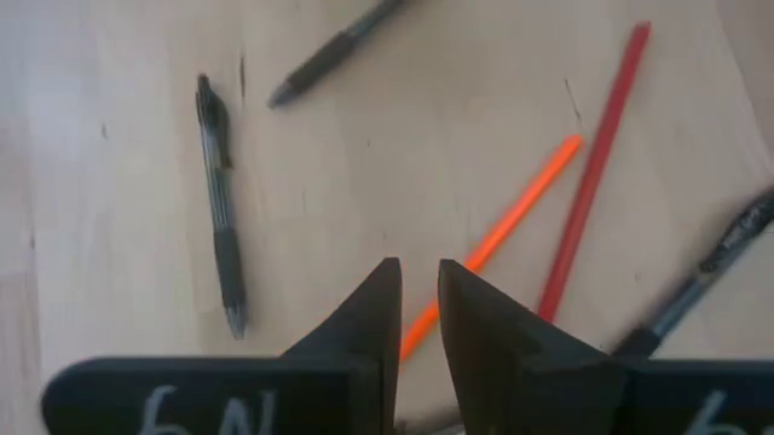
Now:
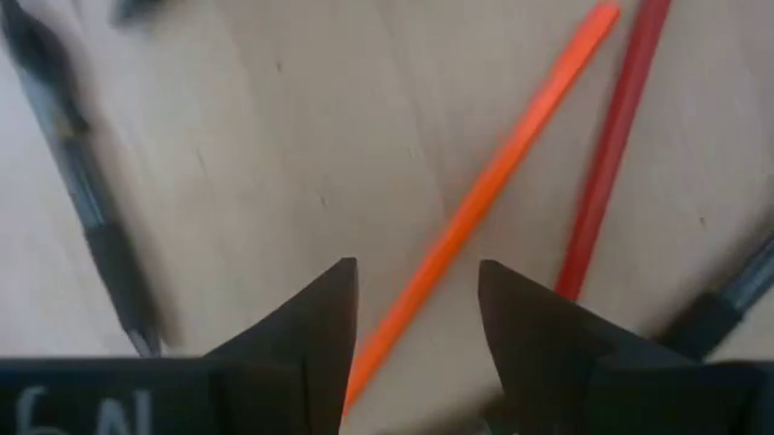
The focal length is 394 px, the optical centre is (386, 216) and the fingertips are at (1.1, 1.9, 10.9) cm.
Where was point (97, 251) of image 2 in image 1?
[218, 245]
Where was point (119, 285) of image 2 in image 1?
[227, 271]
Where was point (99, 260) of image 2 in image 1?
[218, 251]
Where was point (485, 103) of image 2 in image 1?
[497, 189]
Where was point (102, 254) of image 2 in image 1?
[221, 248]
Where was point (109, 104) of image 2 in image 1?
[250, 153]
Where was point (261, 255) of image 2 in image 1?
[333, 267]
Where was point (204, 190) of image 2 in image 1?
[301, 219]
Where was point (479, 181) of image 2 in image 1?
[490, 236]
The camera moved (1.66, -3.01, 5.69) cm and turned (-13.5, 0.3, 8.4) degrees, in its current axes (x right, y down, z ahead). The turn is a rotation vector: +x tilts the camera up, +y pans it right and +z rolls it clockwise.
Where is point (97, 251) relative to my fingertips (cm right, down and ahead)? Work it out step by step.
Match in image 1: (218, 245)
Lens distortion: small
With the camera's turn undone = (218, 245) rotated by (13.5, -0.3, -8.4) degrees = (214, 177)
Disparity in x = 214 - 97 = 117 px
Pixels from centre = 214 - 386 = -172 px
Depth = (focal length * move right - pixels from centre * move ahead) / disparity = (394 * 1.66 - (-172) * 5.69) / 117 = (654.04 - (-978.68)) / 117 = 1632.72 / 117 = 14.0 cm
Right of the camera = (x - centre x) * depth / focal length = (97 - 386) * 14.0 / 394 = -10.3 cm
Down from the camera = (y - centre y) * depth / focal length = (251 - 216) * 14.0 / 394 = 1.2 cm
From the fingertips = (right, down, depth) - fingertips = (-10.3, 1.2, 14.0) - (1.1, 1.9, 10.9) = (-11.4, -0.7, 3.1) cm
Is that point where the fingertips would close? no
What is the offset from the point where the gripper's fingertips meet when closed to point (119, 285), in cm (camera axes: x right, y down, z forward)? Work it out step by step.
Match in image 1: (227, 271)
Lens distortion: small
With the camera's turn undone = (227, 271) rotated by (13.5, -0.3, -8.4) degrees = (229, 201)
Disparity in x = 229 - 119 = 110 px
Pixels from centre = 229 - 386 = -157 px
Depth = (focal length * move right - pixels from centre * move ahead) / disparity = (394 * 1.66 - (-157) * 5.69) / 110 = (654.04 - (-893.33)) / 110 = 1547.37 / 110 = 14.1 cm
Right of the camera = (x - centre x) * depth / focal length = (119 - 386) * 14.1 / 394 = -9.6 cm
Down from the camera = (y - centre y) * depth / focal length = (285 - 216) * 14.1 / 394 = 2.5 cm
From the fingertips = (right, down, depth) - fingertips = (-9.6, 2.5, 14.1) - (1.1, 1.9, 10.9) = (-10.7, 0.6, 3.2) cm
Is that point where the fingertips would close? no
